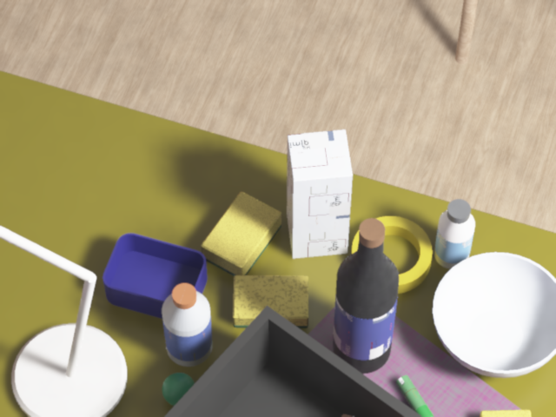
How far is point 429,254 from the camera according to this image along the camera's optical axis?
232.6 cm

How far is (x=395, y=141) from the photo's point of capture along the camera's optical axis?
358.4cm

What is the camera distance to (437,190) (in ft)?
11.555

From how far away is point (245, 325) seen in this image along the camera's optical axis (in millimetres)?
2291

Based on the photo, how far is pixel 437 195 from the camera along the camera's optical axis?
3517mm

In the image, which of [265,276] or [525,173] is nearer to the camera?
[265,276]

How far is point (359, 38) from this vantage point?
3.721m

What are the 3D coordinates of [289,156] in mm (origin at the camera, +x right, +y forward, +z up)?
(15, 2214, 65)

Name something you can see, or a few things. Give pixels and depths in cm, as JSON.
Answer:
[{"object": "ball", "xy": [176, 387], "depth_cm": 220.5}]

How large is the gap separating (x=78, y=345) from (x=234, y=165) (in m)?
0.406

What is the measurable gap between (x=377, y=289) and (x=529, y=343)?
11.43 inches

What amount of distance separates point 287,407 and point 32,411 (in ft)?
1.061

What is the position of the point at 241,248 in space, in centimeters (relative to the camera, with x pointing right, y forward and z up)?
(-4.8, 231.6, -5.3)

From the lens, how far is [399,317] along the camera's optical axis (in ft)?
7.558

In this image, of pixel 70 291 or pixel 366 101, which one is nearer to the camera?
pixel 70 291

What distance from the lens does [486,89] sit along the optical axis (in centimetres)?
365.1

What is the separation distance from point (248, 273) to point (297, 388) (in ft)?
0.601

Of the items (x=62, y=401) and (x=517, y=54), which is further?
(x=517, y=54)
